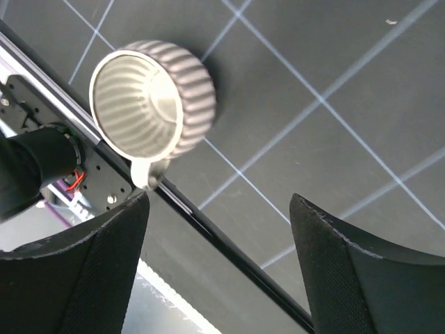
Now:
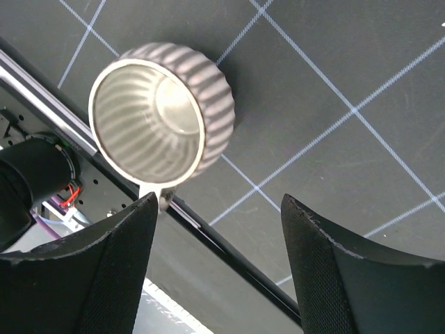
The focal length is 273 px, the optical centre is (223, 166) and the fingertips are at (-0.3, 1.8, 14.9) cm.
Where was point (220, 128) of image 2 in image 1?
[198, 110]
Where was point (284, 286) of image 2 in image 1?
[268, 269]
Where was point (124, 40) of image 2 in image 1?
[124, 41]
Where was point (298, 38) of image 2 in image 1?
[270, 37]
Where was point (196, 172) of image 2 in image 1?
[178, 148]
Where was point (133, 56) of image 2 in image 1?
[125, 48]
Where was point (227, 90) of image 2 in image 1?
[205, 79]
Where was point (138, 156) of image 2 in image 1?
[133, 139]
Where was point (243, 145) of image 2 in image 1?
[225, 132]
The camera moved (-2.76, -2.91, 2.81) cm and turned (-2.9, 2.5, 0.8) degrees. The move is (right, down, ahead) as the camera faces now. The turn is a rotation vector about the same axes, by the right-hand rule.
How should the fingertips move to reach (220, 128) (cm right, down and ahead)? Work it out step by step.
Match in image 1: (198, 110)
Lens distortion: small
Corrected for the turn = (198, 110) rotated by (2.9, -2.5, -0.8) degrees = (185, 96)
Disparity in x = 185 - 220 = -35 px
Pixels from centre = 185 - 223 = -38 px
Depth = (focal length * move right - pixels from centre * move ahead) / disparity = (273 * (-2.76) - (-38) * 2.81) / (-35) = (-753.48 - (-106.78)) / (-35) = -646.7 / (-35) = 18.5 cm
Right of the camera = (x - centre x) * depth / focal length = (220 - 223) * 18.5 / 273 = -0.2 cm
Down from the camera = (y - centre y) * depth / focal length = (128 - 166) * 18.5 / 273 = -2.6 cm
Offset = (right, down, depth) - fingertips = (-0.2, -2.6, 18.5) - (-0.3, 1.8, 14.9) = (0.1, -4.4, 3.6) cm
Between the fingers? no
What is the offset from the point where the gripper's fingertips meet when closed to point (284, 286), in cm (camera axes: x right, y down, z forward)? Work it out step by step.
Match in image 1: (268, 269)
Lens distortion: small
Corrected for the turn = (268, 269) rotated by (2.9, -2.5, -0.8) degrees = (256, 252)
Disparity in y = 252 - 286 = -34 px
Pixels from centre = 252 - 166 = 86 px
Depth = (focal length * move down - pixels from centre * move ahead) / disparity = (273 * (-2.91) - 86 * 2.81) / (-34) = (-794.43 - 241.66) / (-34) = -1036.09 / (-34) = 30.5 cm
Right of the camera = (x - centre x) * depth / focal length = (284 - 223) * 30.5 / 273 = 6.8 cm
Down from the camera = (y - centre y) * depth / focal length = (286 - 166) * 30.5 / 273 = 13.4 cm
Offset = (right, down, depth) - fingertips = (6.8, 13.4, 30.5) - (-0.3, 1.8, 14.9) = (7.1, 11.6, 15.6) cm
Between the fingers? no
